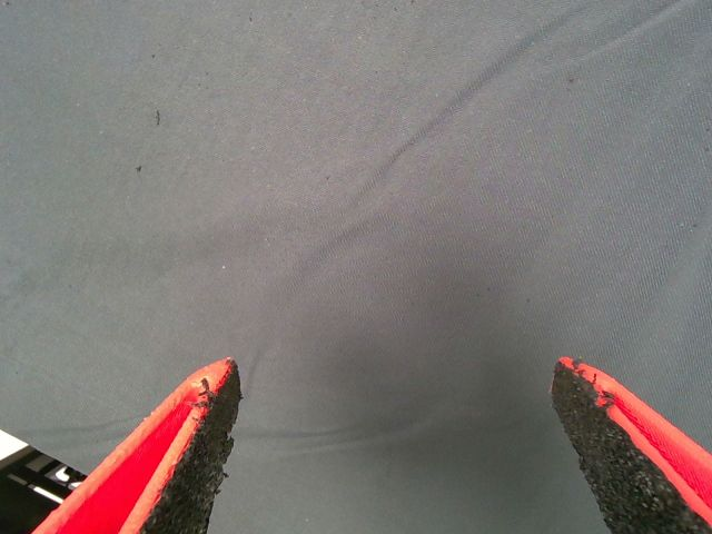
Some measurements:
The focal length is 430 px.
From the lens, the point at (323, 80) is about 17 cm away.
The point at (537, 346) is at a depth of 19 cm.
The picture puts the point at (354, 288) at a depth of 19 cm.
In this image, the depth of the point at (312, 225) is roughly 19 cm.
The point at (515, 372) is at a depth of 19 cm.
From the viewpoint of this photo, the point at (553, 298) is 19 cm away.
Along the camera's viewing axis, the point at (51, 27) is 17 cm out.
